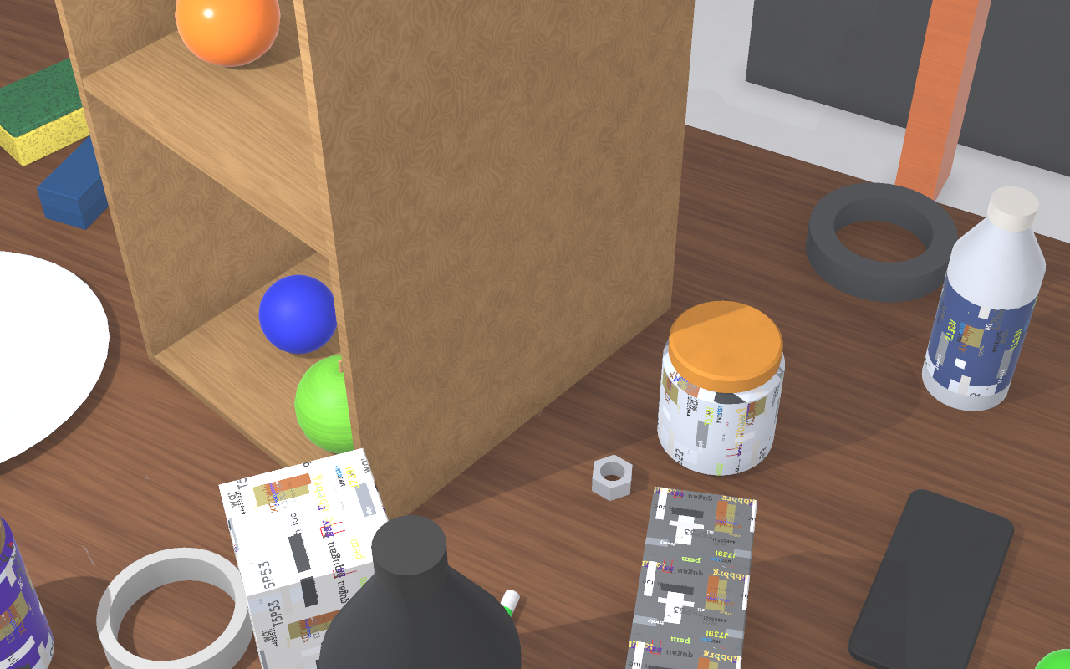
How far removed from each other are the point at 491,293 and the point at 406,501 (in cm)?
15.4

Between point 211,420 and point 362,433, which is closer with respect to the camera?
point 362,433

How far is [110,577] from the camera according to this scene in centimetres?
98.4

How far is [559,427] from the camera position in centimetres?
107.3

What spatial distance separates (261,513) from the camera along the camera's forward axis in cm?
76.8

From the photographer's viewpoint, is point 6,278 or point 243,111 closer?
point 243,111

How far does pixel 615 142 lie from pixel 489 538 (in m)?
0.269

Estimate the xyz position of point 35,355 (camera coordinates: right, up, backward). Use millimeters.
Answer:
(-364, -16, -1120)

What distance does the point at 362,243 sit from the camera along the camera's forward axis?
83.7 centimetres

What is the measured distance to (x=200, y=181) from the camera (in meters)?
1.060

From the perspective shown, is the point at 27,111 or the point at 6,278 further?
the point at 27,111

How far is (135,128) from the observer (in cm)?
99.3

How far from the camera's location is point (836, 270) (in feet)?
3.809

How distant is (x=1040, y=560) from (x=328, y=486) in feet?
1.588

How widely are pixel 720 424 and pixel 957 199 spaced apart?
1812 millimetres

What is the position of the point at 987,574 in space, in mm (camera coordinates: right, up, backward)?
(287, -152, -972)

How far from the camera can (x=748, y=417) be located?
99.6 centimetres
